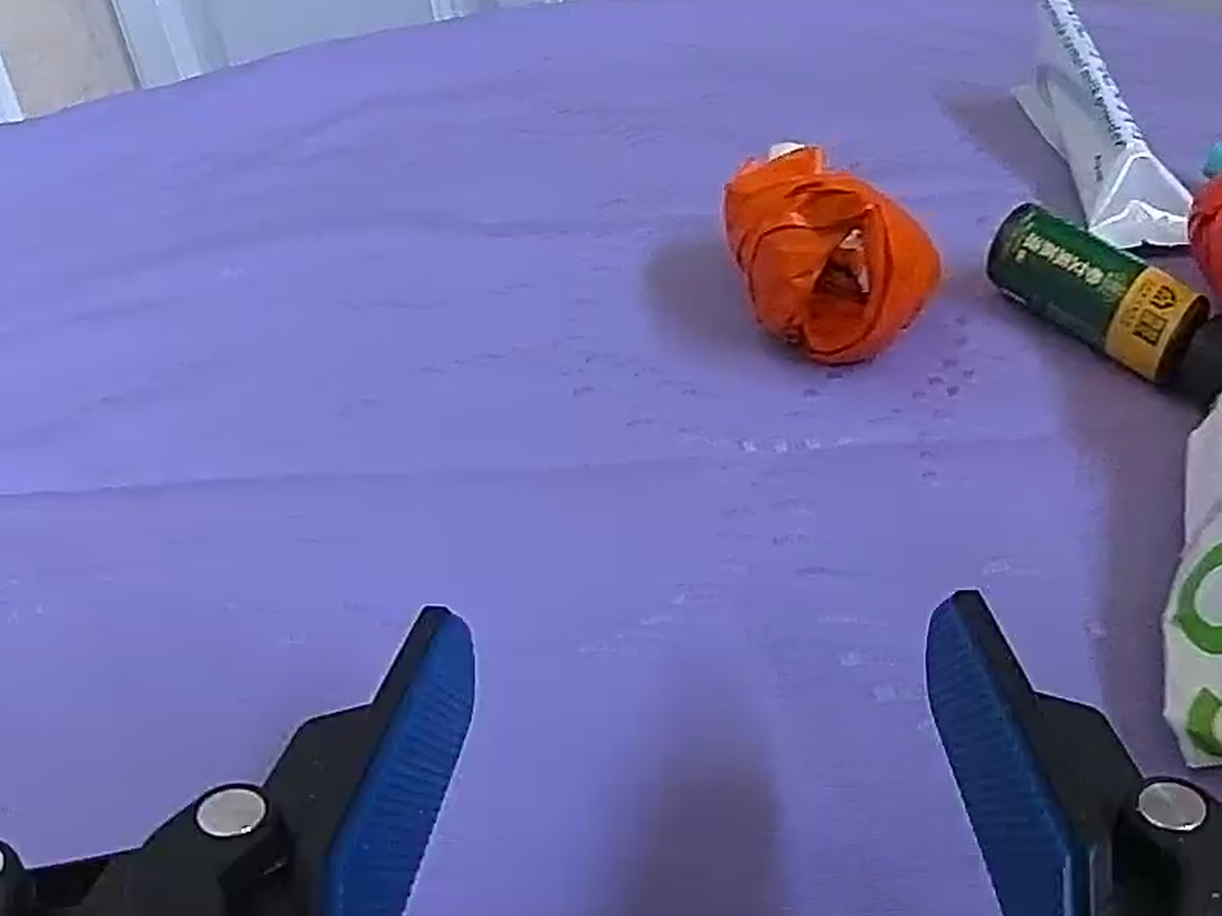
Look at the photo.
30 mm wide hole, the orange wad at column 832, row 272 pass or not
no
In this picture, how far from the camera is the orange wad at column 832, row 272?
Around 8.1 in.
